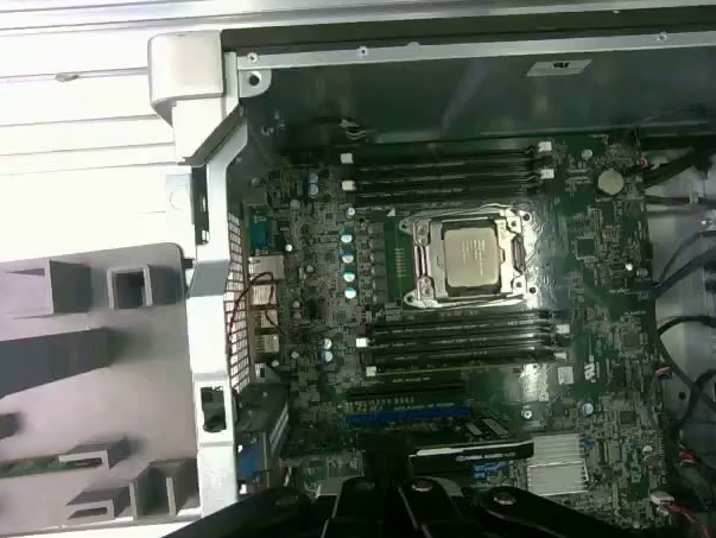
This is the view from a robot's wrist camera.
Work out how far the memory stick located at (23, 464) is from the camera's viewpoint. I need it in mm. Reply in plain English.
From the viewpoint of this photo, the memory stick located at (23, 464) is 348 mm away.
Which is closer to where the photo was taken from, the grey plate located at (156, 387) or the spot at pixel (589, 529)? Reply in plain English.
Of the grey plate located at (156, 387) and the spot at pixel (589, 529), the one in front from the camera's view is the spot at pixel (589, 529).
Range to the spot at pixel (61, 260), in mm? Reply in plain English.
The estimated depth of the spot at pixel (61, 260) from the camera is 367 mm.
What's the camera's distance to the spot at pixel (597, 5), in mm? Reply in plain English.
The spot at pixel (597, 5) appears at a camera distance of 375 mm.
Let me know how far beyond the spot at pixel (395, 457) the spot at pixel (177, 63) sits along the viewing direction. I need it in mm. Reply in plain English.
The spot at pixel (177, 63) sits deeper in the scene than the spot at pixel (395, 457), by 67 mm.
